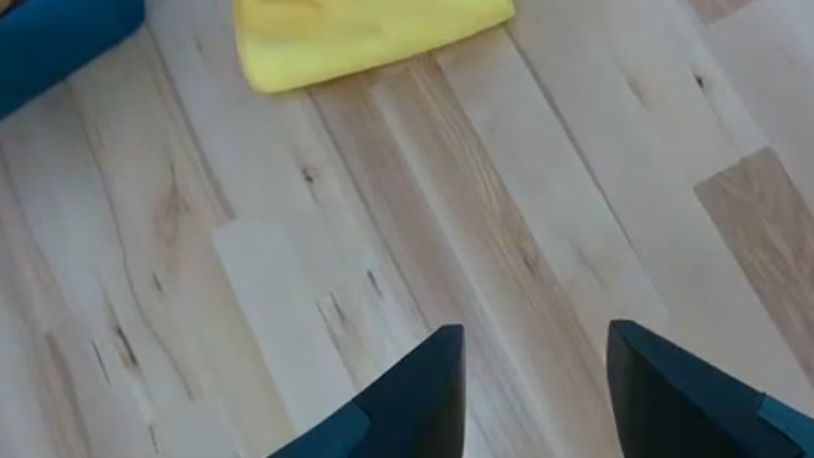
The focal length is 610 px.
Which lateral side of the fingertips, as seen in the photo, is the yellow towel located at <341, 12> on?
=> left
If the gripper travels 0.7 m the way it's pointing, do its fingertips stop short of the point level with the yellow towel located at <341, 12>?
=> no
